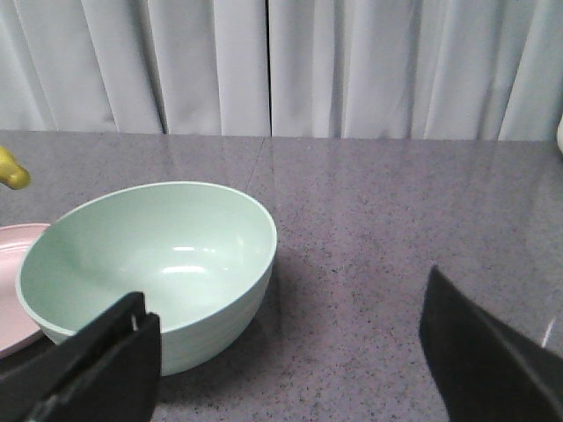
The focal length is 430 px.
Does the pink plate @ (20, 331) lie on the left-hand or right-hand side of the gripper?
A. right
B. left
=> B.
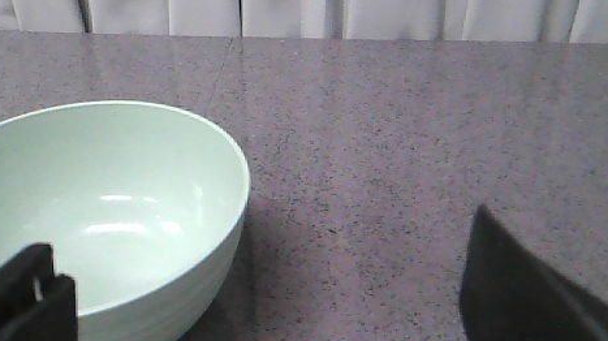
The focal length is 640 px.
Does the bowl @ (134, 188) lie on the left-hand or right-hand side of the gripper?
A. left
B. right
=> A.
